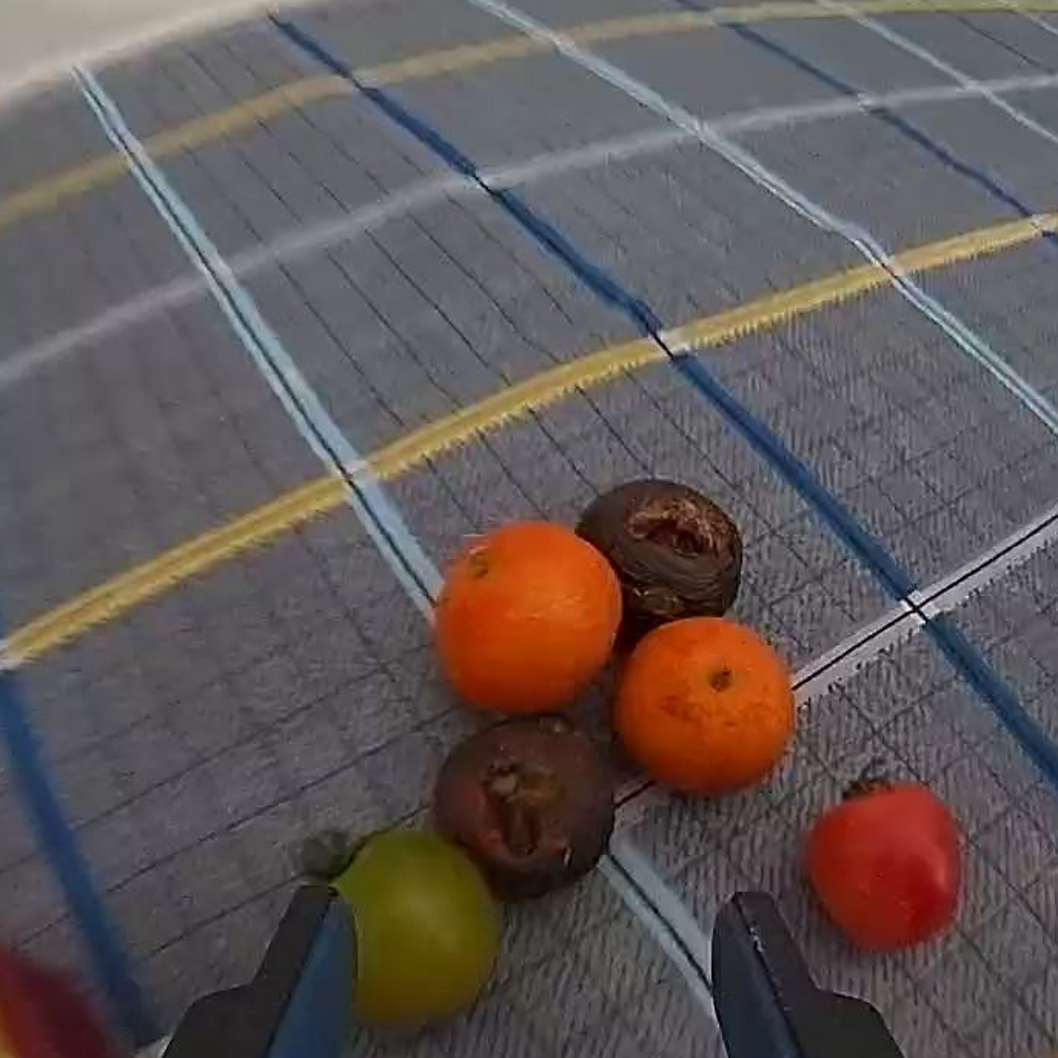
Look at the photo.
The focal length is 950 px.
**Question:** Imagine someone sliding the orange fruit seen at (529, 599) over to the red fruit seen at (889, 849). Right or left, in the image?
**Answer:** right

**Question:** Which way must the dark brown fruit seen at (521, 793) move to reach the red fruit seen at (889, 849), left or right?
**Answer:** right

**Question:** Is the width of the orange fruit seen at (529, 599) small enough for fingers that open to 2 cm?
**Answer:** No

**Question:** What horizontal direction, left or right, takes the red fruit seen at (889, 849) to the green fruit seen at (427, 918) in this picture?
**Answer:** left

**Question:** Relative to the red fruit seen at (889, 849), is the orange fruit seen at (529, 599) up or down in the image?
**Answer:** up

